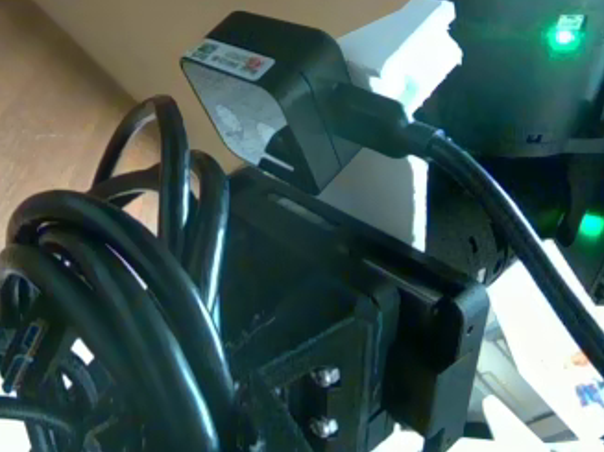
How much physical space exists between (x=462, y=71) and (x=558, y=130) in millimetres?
38

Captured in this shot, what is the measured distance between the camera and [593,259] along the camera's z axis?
0.245m

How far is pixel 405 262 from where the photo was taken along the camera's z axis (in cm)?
17.2

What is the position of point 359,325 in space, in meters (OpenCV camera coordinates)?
(0.014, 0.025, 0.157)

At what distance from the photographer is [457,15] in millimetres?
203

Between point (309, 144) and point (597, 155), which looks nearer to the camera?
point (309, 144)

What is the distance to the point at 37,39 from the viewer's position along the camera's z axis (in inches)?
26.79

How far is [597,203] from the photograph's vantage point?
24.2 cm

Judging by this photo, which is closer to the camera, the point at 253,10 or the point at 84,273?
the point at 84,273

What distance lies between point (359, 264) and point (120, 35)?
696mm

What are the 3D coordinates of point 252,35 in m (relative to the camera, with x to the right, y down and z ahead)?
(-0.013, -0.050, 0.155)

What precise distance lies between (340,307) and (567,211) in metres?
0.131

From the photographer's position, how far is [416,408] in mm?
180

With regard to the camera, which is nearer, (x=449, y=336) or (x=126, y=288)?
(x=126, y=288)

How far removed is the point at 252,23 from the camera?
0.521 feet

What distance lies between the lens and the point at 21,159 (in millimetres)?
545

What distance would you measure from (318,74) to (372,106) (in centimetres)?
1.6

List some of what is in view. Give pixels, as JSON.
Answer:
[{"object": "thin black cables", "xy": [146, 314]}]
